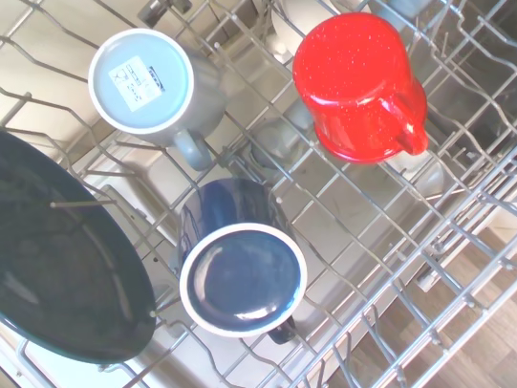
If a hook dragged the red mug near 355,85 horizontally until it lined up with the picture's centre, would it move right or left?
left
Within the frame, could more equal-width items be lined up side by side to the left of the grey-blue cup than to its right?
no
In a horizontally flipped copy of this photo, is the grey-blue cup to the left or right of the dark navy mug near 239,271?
right
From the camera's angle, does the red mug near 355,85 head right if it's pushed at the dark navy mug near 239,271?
no
